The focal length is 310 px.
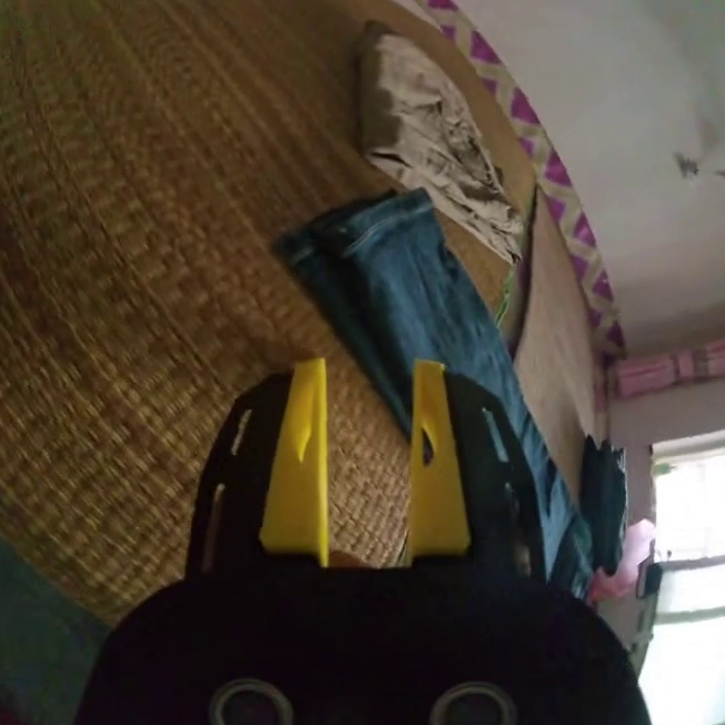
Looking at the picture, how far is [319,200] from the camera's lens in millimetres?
277

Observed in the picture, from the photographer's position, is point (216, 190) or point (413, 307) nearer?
point (216, 190)

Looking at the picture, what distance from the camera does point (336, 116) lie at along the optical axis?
32.2cm

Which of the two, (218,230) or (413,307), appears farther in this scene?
(413,307)

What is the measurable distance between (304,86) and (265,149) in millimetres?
154

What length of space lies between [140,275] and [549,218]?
2.054m

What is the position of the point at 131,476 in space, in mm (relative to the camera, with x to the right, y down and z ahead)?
(-124, 61, 136)

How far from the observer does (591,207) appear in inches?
65.00

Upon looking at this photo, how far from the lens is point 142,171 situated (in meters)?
0.163

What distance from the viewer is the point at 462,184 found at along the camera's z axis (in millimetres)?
457

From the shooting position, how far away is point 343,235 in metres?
0.264

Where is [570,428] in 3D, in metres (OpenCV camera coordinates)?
(0.690, 0.222, 0.889)

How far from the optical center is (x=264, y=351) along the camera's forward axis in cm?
21.3

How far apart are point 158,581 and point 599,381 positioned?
2.344m

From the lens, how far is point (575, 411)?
0.983 meters

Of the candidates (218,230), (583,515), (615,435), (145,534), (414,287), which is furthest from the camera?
(615,435)

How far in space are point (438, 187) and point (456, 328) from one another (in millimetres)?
211

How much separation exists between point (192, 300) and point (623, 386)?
2.817 metres

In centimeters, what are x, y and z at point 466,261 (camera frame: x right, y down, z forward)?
(16.7, -16.2, 47.3)

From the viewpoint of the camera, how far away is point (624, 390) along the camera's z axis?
1957mm

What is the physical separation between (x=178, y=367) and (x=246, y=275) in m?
0.083

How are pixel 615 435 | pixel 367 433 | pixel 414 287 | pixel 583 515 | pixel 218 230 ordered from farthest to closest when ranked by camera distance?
pixel 615 435, pixel 583 515, pixel 414 287, pixel 367 433, pixel 218 230

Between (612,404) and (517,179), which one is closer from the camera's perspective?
(517,179)
